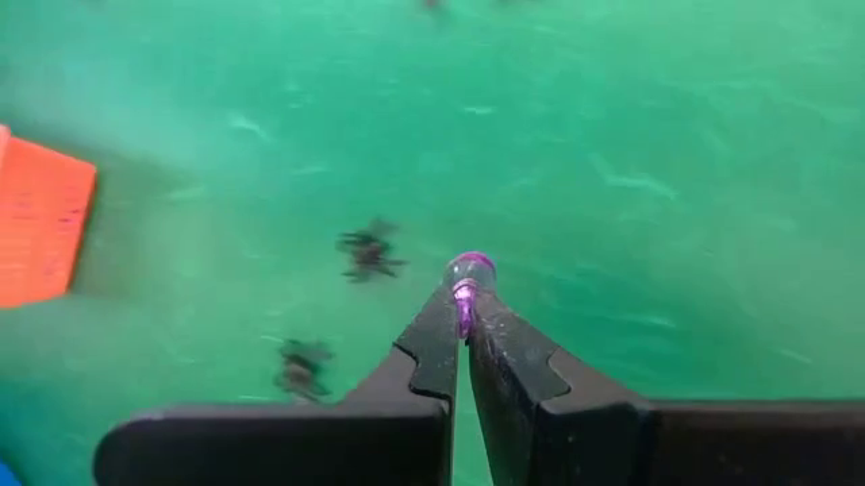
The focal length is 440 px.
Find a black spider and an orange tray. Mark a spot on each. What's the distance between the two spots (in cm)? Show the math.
Black spider: at (365, 243), depth ≈ 20.9 cm
Orange tray: at (46, 180), depth ≈ 26.2 cm
Offset in the image plane ≈ 20.4 cm
Depth offset = 26.2 - 20.9 = 5.3 cm
Total distance = √(offset in the image plane² + depth offset²) = √(20.4² + 5.3²) = 21.1 cm
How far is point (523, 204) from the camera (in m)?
0.181
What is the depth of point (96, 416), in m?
0.277
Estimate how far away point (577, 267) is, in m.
0.170
